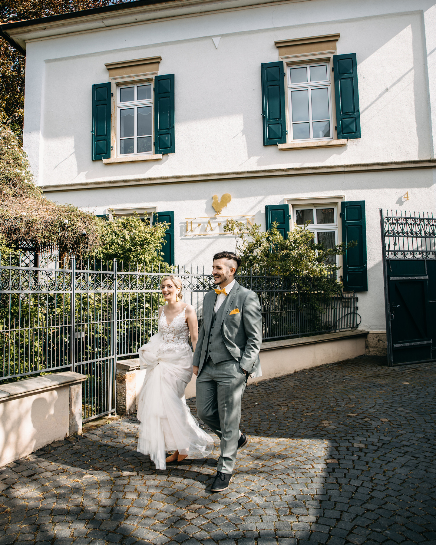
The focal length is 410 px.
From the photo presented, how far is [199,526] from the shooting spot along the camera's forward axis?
8.85ft

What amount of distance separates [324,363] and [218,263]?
5392 millimetres

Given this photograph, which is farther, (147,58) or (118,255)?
(147,58)

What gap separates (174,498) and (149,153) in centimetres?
936

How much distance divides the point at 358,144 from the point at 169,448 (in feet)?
28.2

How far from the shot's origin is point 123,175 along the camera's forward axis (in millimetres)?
10867

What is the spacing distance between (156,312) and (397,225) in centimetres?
511

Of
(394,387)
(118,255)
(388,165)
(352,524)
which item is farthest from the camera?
(388,165)

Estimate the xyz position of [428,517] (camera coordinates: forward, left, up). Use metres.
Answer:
(2.76, -1.42, -1.66)

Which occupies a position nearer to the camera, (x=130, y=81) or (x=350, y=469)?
(x=350, y=469)

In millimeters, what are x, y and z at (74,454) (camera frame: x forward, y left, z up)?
(4004, 1403, -1788)

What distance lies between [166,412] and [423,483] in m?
2.19

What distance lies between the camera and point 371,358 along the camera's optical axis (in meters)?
8.80

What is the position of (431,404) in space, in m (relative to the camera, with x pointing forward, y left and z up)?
(5.38, -2.82, -1.73)

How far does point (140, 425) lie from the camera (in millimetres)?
3789

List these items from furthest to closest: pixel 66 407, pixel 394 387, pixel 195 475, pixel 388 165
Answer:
pixel 388 165 → pixel 394 387 → pixel 66 407 → pixel 195 475

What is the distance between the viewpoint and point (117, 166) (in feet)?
35.8

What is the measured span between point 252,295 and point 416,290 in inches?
239

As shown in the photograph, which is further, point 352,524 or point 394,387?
point 394,387

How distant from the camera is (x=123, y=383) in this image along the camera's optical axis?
5.26m

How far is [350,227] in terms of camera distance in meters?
9.68

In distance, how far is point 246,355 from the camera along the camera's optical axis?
333 cm

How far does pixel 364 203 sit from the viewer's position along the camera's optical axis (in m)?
9.66
